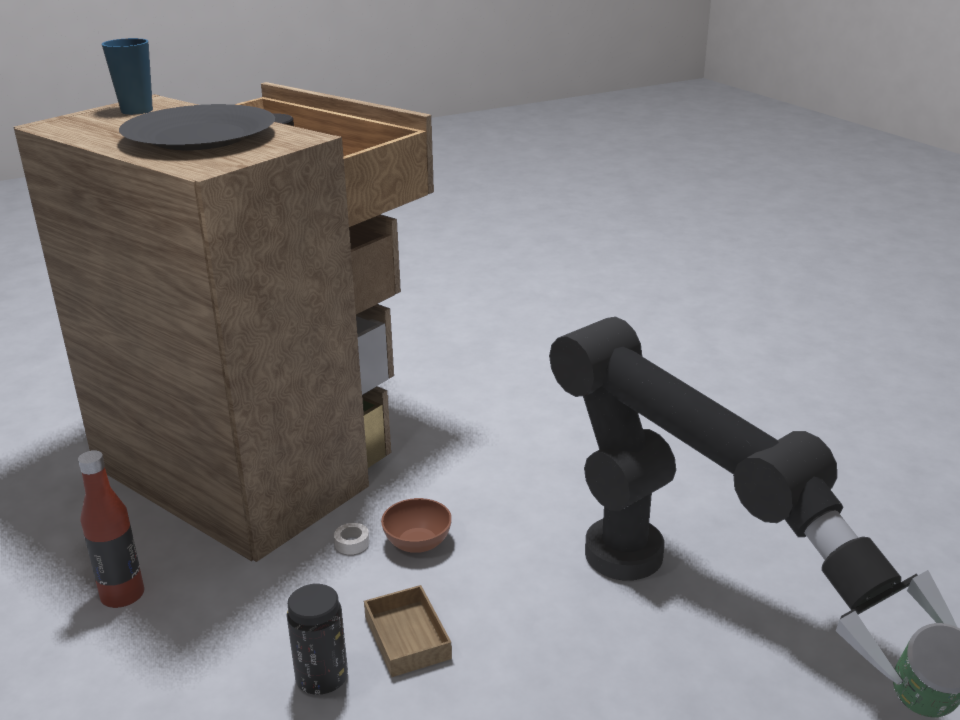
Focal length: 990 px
> If I'm looking through this camera, how far away is the spot at pixel column 834, row 69 in m?
3.57 meters
> How far off is the tray at column 407, row 630 from whoever took this picture in m?
1.33 meters
> Guess how far the cup at column 130, row 73 is from the lens. In m, please.
1.43 meters
> How far away from the viewer does the plate at column 197, row 126 sit in m?
1.39 meters
> Give the 3D distance separating the bowl at column 416, row 524 and the cup at column 130, row 73. In m, please.
0.79 meters
> Distance from camera: which is greater, the spot at pixel column 375, row 638 or the bowl at column 416, row 524?
the bowl at column 416, row 524
> How much distance separates the camera from the spot at pixel column 437, row 504 in m?
1.51 meters
